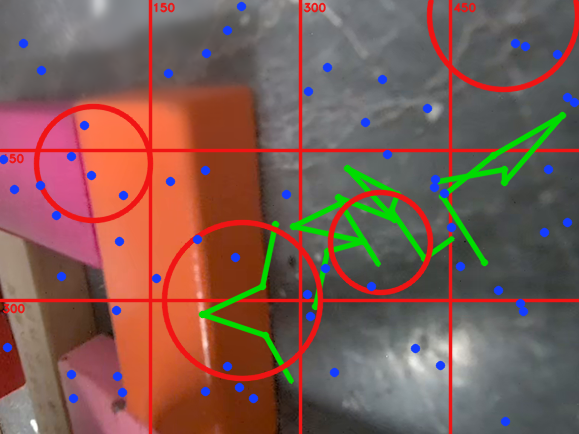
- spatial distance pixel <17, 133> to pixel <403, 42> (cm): 8
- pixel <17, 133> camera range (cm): 10
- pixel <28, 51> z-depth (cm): 12
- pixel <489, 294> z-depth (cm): 7
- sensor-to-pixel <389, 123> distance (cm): 7
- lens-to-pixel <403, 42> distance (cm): 6
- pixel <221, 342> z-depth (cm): 8
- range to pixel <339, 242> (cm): 8
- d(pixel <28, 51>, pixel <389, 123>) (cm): 10
